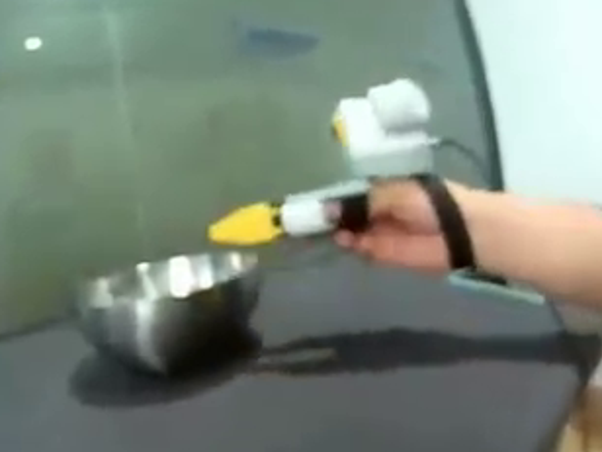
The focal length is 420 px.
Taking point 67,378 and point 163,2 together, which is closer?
point 67,378

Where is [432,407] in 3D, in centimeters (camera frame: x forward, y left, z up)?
(25.7, -9.5, -12.0)

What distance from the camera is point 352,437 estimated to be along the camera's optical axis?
23.6 cm

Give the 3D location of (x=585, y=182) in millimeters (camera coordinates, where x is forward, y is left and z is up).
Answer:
(1254, -1047, 208)

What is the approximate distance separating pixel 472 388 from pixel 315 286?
38.0 cm

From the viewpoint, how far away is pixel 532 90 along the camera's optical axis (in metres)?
1.339

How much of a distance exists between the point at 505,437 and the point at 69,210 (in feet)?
2.452

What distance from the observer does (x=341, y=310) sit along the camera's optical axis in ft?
1.641

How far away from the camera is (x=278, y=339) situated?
1.395 ft

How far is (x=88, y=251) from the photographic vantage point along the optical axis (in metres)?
0.706

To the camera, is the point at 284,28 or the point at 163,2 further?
the point at 284,28

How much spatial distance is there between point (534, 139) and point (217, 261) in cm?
140.7

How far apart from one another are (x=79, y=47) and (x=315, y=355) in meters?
0.724

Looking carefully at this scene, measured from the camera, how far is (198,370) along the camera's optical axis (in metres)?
0.366

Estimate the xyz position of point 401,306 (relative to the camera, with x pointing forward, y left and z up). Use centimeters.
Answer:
(48.4, -12.3, -9.3)

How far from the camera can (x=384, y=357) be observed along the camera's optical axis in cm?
35.1

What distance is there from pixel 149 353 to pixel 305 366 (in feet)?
0.449

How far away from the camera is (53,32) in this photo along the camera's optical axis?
64.9cm

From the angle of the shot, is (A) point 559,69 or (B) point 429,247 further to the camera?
(A) point 559,69

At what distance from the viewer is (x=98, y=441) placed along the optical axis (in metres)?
0.248

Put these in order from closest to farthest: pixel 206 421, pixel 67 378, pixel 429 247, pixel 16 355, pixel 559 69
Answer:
pixel 206 421 → pixel 429 247 → pixel 67 378 → pixel 16 355 → pixel 559 69

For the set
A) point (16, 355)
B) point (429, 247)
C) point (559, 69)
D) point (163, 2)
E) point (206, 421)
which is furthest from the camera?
point (559, 69)

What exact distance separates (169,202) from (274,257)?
271 mm
